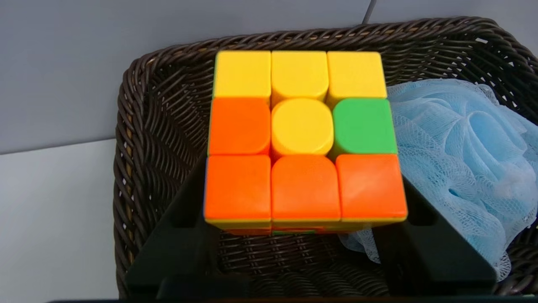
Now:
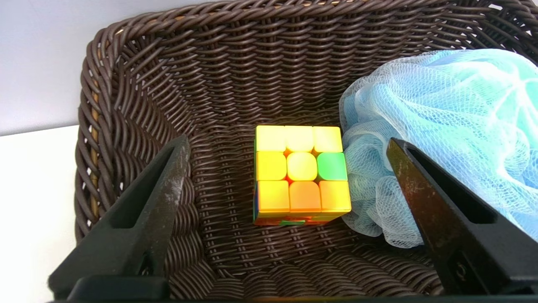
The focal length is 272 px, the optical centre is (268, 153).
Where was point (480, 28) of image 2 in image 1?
[468, 58]
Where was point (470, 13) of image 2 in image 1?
[460, 45]
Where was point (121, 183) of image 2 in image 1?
[150, 193]
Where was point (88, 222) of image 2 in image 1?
[124, 226]
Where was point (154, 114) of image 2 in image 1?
[176, 132]
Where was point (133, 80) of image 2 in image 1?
[159, 102]
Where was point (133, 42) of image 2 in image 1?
[160, 70]
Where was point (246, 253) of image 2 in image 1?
[255, 261]
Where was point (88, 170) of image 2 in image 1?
[123, 180]
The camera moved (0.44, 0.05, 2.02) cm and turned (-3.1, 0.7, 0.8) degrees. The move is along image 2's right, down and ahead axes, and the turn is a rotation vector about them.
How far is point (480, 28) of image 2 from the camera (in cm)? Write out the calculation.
Match in image 1: (468, 58)
Lens distortion: small
Corrected for the turn = (468, 58) rotated by (3.1, -0.7, -0.8) degrees = (466, 39)
Shift in x = 466 - 480 = -14 px
Pixels from centre = 466 - 268 = 198 px
Depth = (focal length * move right - pixels from centre * move ahead) / shift = (272 * 0.44 - 198 * 2.02) / (-14) = (119.68 - 399.96) / (-14) = -280.28 / (-14) = 20.0 cm
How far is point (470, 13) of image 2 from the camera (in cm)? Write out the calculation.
Match in image 1: (460, 45)
Lens distortion: small
Corrected for the turn = (460, 45) rotated by (3.1, -0.7, -0.8) degrees = (458, 26)
Shift in y = 26 - 13 = 13 px
Pixels from centre = 26 - 153 = -127 px
Depth = (focal length * move down - pixels from centre * move ahead) / shift = (272 * 0.05 - (-127) * 2.02) / 13 = (13.6 - (-256.54)) / 13 = 270.14 / 13 = 20.8 cm
